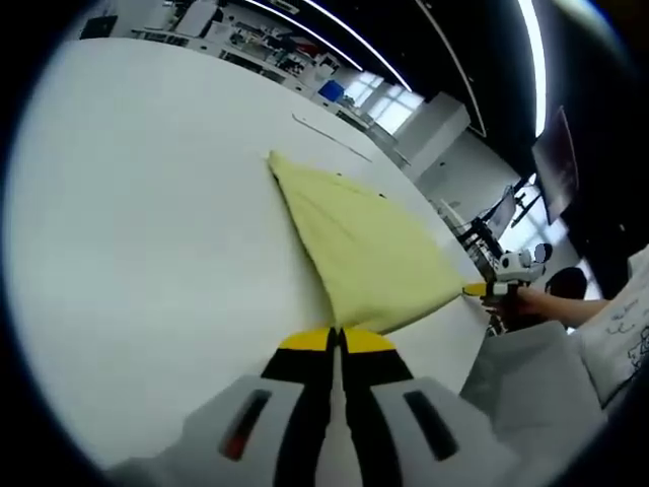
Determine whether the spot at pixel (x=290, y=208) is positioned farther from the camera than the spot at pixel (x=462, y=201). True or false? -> False
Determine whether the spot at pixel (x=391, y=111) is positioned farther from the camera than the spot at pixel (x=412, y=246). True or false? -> True
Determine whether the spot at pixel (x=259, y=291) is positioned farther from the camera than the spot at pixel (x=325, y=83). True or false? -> False
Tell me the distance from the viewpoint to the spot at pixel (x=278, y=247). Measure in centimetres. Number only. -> 15.0
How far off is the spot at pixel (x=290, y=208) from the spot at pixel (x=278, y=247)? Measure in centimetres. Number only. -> 4.9
